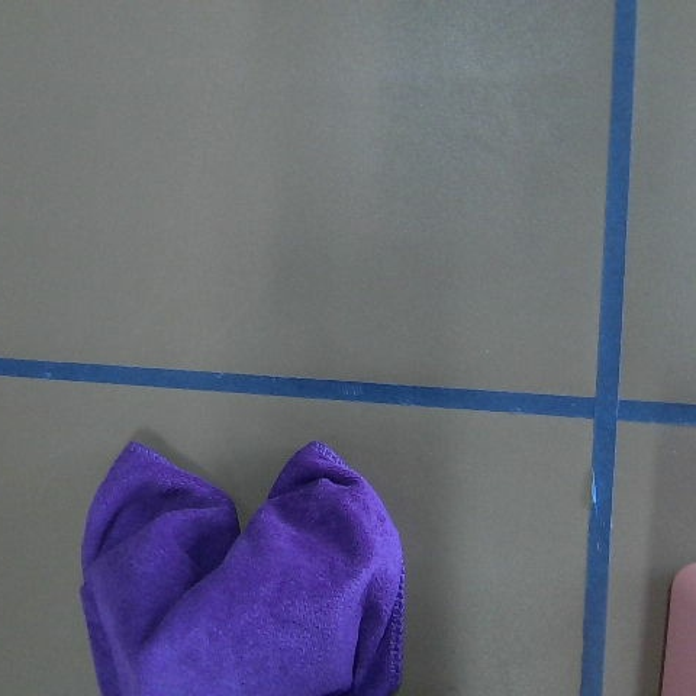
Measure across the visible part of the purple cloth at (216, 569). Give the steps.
True size ~ 15.7 cm
Edge pixels: (83, 569), (403, 569)
Size in the image = 403 - 83 = 320 px
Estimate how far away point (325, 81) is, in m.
0.35
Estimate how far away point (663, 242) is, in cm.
31.8
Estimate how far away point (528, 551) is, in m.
0.32
